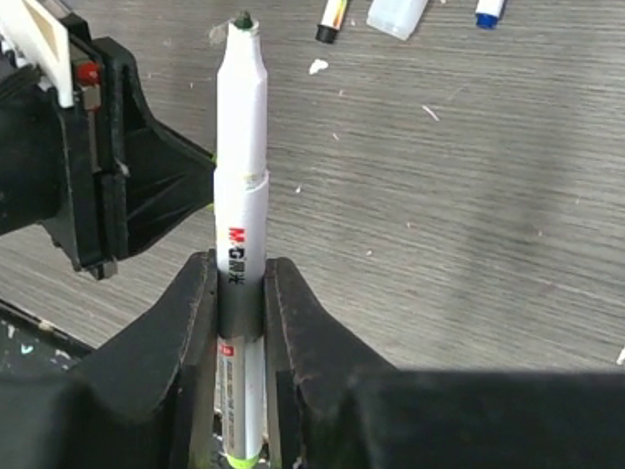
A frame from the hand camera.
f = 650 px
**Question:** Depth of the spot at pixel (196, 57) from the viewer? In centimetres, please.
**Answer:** 36.4 centimetres

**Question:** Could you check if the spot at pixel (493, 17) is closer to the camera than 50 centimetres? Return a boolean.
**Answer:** true

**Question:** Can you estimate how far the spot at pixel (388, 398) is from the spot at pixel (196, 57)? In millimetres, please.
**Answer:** 353 millimetres

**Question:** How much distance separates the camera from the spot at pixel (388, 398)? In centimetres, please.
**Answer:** 3.6 centimetres

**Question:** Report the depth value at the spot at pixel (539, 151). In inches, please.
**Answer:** 10.8 inches

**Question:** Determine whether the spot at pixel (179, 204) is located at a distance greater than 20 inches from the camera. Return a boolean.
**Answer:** false

